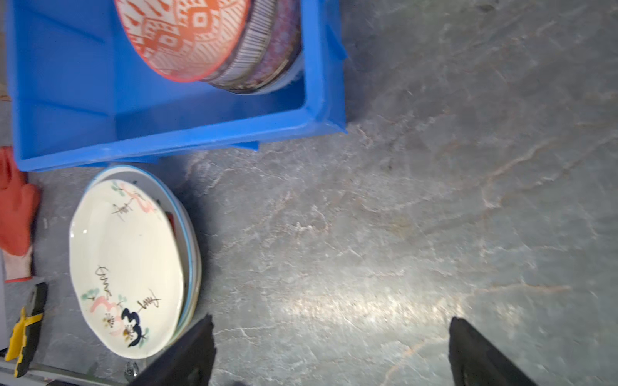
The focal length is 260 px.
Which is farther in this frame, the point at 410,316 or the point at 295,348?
the point at 295,348

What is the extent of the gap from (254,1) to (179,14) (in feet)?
0.32

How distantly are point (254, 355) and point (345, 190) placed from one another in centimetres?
20.6

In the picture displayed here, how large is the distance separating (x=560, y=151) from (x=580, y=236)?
2.39 inches

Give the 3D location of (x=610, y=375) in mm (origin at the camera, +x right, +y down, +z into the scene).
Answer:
(217, 123, 172)

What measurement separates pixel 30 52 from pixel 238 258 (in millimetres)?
320

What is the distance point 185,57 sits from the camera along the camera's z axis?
0.21 m

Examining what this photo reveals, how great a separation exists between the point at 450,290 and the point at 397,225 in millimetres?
67

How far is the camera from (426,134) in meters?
0.22

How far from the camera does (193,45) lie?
0.699ft

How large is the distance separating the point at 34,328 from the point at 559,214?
29.69 inches

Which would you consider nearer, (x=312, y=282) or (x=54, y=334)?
(x=312, y=282)

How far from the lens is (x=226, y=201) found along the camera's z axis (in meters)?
0.31

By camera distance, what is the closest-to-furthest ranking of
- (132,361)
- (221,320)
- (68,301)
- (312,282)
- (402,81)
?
(402,81)
(312,282)
(221,320)
(132,361)
(68,301)

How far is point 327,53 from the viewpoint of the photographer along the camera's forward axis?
160 mm

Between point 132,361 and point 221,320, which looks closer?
point 221,320

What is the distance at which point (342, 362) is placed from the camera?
26.0 cm

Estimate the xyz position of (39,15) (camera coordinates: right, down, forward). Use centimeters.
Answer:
(-31.0, -19.2, 32.4)

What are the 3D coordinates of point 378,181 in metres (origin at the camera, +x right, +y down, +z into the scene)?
(0.066, -0.010, 0.237)

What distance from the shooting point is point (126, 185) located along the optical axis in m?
0.32

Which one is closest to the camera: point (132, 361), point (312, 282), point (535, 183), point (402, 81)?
point (535, 183)

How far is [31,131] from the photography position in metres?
0.32

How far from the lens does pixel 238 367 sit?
31.6cm
